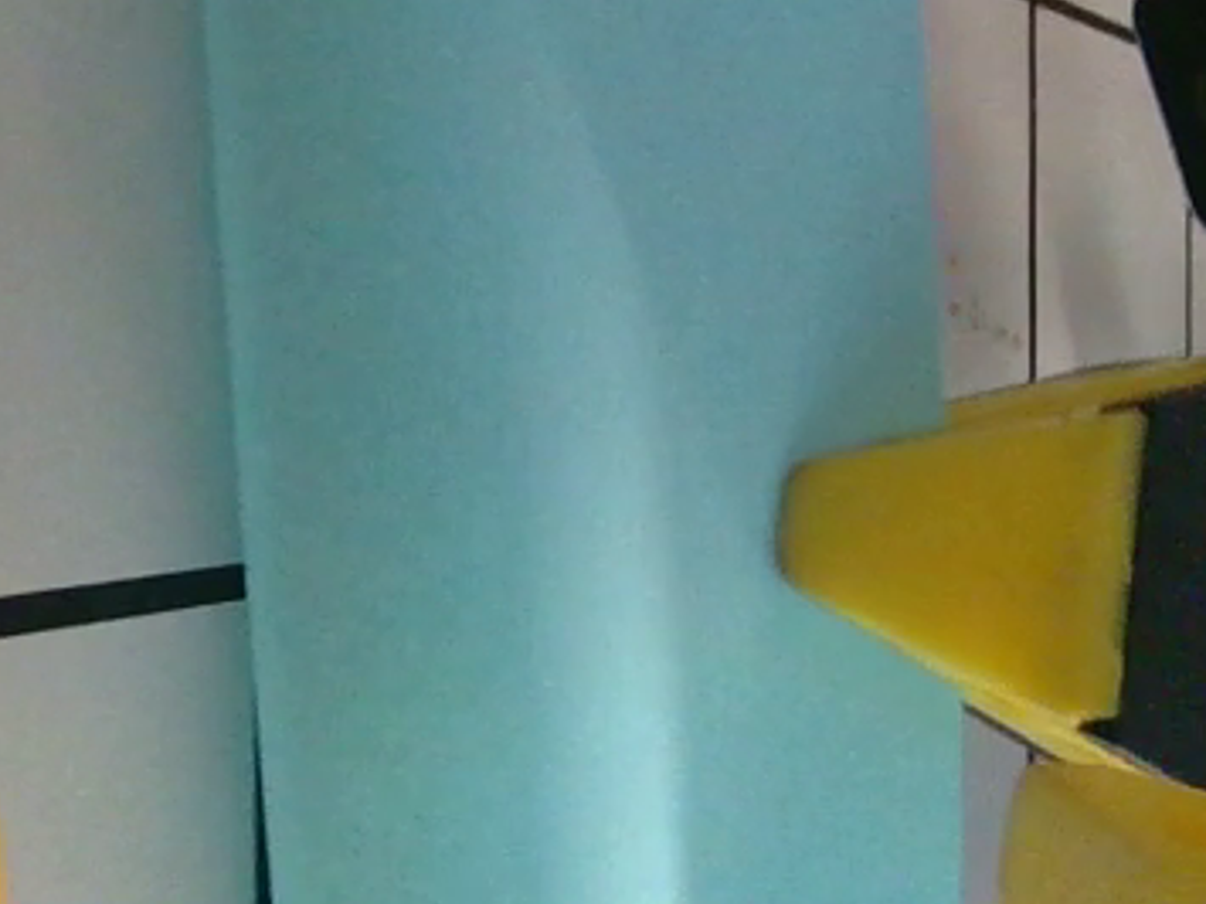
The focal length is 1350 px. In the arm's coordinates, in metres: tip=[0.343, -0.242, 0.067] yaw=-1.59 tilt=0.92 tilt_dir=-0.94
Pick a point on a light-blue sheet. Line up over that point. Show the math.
Light-blue sheet: at (681, 209)
Going straight down, the gripper lands at: (80, 698)
Gap right in the picture ≈ 0.064 m
Gap up in the picture ≈ 0.052 m
Picture right, in the arm's axes = (cos(yaw), sin(yaw)) = (cos(-1.59), sin(-1.59)) = (-0.019, -1.000)
Picture up, in the arm's axes = (-sin(yaw), cos(yaw)) = (1.000, -0.019)
Move = gap right × picture right + gap up × picture up = 0.064 × (-0.019, -1.000) + 0.052 × (1.000, -0.019) = (0.051, -0.065) m
Target = tip + move = (0.343, -0.242) + (0.051, -0.065) = (0.394, -0.307) m
Length of the move = √(0.051² + (-0.065)²) = 0.083 m
Already lined up (within 0.02 m)? 0.083 ≥ 0.02, so no
